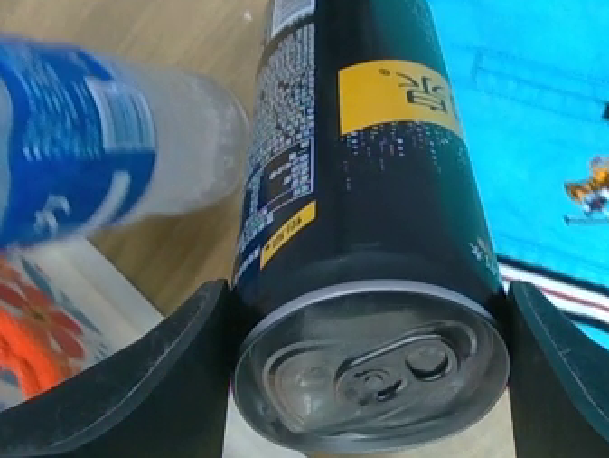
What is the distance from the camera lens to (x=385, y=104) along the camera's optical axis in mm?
161

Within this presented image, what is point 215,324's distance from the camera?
5.02 inches

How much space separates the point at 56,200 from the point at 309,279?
108 mm

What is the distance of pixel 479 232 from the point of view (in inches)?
5.60

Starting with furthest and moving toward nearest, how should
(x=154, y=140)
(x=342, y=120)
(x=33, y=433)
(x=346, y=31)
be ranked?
(x=154, y=140), (x=346, y=31), (x=342, y=120), (x=33, y=433)

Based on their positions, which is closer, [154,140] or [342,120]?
[342,120]

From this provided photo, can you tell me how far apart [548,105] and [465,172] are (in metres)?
0.14

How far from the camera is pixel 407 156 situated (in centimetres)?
14.8

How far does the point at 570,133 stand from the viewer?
27.6cm

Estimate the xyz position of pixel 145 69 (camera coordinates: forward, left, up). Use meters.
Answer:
(0.269, 0.058, 0.059)

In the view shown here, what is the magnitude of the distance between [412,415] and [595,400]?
0.06 m

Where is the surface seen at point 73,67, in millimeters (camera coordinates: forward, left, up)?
(215, 67, 47)

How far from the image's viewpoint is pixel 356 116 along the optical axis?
0.516 ft

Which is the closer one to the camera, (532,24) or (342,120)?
(342,120)

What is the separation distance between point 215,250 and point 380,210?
0.23m

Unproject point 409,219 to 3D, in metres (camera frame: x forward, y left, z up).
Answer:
(0.133, -0.020, 0.002)

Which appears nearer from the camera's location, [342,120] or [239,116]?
[342,120]

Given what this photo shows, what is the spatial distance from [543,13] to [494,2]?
0.066 feet

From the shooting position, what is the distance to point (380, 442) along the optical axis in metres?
0.14

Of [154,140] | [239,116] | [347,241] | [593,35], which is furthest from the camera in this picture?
[239,116]

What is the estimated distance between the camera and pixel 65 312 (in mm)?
335

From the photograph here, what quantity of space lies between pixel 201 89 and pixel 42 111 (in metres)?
0.12

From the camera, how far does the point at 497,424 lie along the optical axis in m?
0.32
